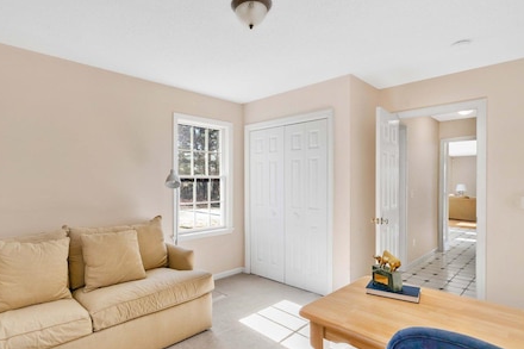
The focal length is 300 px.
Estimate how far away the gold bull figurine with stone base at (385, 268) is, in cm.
170.1
